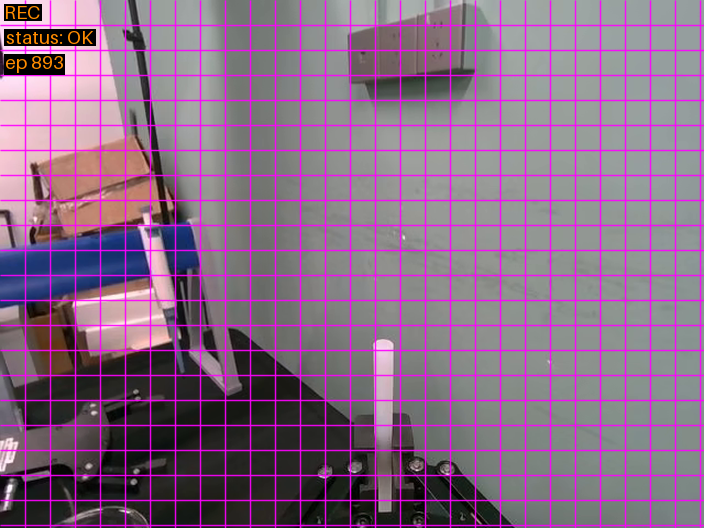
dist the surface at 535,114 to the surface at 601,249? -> about 20.7 centimetres
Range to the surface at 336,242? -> about 103.7 centimetres
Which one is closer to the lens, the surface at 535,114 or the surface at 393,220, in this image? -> the surface at 535,114
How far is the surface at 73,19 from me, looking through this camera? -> about 213.2 centimetres
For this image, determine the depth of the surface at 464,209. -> about 73.2 centimetres
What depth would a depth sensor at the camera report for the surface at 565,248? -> about 61.1 centimetres
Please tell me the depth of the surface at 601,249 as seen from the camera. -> about 57.5 centimetres
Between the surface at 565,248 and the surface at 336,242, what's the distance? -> about 55.0 centimetres
